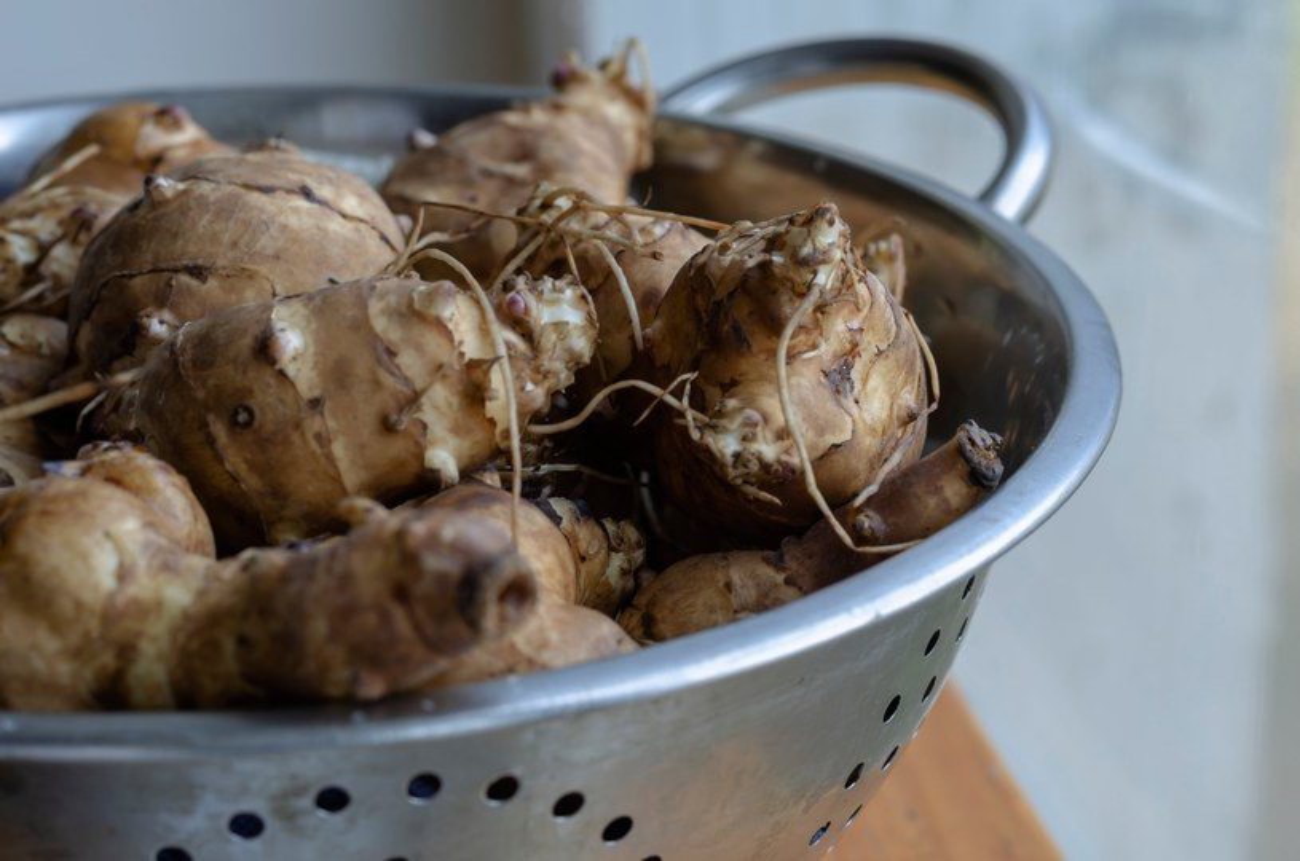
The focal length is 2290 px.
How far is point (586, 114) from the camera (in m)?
0.531
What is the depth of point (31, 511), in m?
0.334
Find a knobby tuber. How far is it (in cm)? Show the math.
Pixel: (348, 394)
Edge pixels: (147, 445), (594, 334)
Size in the image = sqrt((594 - 147)**2 + (445 - 334)**2) = 461 px
True size ~ 7.5 cm
Distance from the camera = focal length * true size / size in the image = 2290 * 7.5 / 461 = 37.3 cm
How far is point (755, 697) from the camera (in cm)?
32.5
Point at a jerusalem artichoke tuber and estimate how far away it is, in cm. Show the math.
Pixel: (820, 544)
Edge pixels: (629, 630), (999, 461)
Size in the image = sqrt((999 - 629)**2 + (630 - 461)**2) = 407 px
True size ~ 6.8 cm
Distance from the camera = focal length * true size / size in the image = 2290 * 6.8 / 407 = 38.3 cm
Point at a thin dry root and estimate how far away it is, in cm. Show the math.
Pixel: (504, 377)
Edge pixels: (450, 255), (517, 536)
Size in the image = sqrt((517 - 450)**2 + (536 - 255)**2) = 289 px
True size ~ 4.6 cm
Distance from the camera = focal length * true size / size in the image = 2290 * 4.6 / 289 = 36.4 cm
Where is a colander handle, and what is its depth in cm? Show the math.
Pixel: (894, 67)
Edge pixels: (680, 83), (1050, 134)
Size in the image = sqrt((1050 - 680)**2 + (134 - 83)**2) = 373 px
True size ~ 9.1 cm
Distance from the camera = focal length * true size / size in the image = 2290 * 9.1 / 373 = 55.9 cm
